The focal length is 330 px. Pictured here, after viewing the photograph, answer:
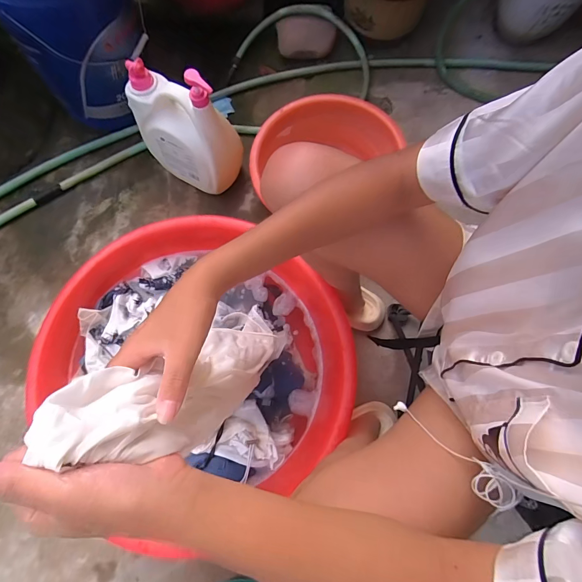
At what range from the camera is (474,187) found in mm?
276

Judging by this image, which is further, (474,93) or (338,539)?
(474,93)

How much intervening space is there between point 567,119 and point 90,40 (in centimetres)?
90.0

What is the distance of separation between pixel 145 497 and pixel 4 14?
918 mm

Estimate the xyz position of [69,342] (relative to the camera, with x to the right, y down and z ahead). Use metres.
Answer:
(-0.426, 0.099, 0.638)

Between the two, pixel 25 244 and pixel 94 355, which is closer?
pixel 94 355

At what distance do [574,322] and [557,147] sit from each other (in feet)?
0.456

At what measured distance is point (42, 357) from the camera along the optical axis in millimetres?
592

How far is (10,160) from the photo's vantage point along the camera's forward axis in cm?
86.3

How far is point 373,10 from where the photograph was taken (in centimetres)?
83.0

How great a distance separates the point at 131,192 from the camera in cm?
89.5

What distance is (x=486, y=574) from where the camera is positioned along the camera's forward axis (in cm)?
23.5

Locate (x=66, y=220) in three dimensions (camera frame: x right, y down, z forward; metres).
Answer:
(-0.590, -0.186, 0.869)

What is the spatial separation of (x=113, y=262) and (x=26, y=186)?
0.453m

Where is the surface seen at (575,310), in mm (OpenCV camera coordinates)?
(224, 16, 261)

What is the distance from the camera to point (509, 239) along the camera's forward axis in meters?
0.281

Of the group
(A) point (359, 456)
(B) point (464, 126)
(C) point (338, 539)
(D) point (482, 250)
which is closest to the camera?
(C) point (338, 539)

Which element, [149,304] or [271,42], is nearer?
[149,304]

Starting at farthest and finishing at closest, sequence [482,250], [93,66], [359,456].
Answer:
[93,66]
[359,456]
[482,250]

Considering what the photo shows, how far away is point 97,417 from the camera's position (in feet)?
0.693

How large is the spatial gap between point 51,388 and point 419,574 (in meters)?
0.632

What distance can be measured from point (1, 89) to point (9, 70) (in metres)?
0.070

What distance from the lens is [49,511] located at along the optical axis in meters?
0.185
